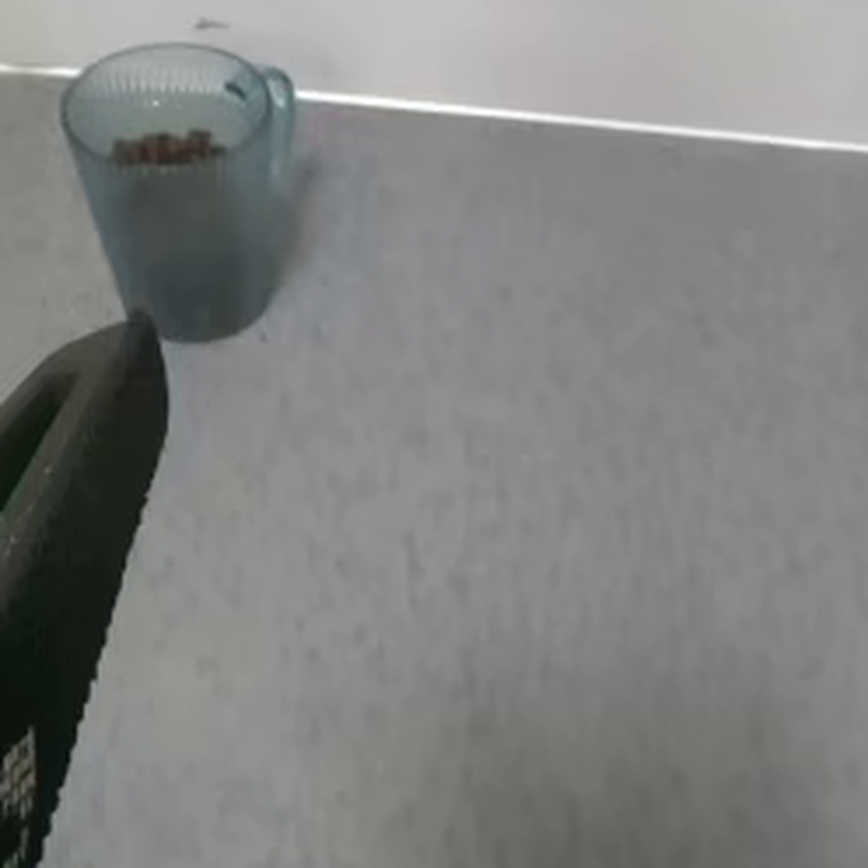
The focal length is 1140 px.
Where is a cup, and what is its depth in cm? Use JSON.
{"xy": [190, 190], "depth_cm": 45.0}
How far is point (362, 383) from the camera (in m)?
0.52
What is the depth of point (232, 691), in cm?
41.8
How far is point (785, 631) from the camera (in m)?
0.45
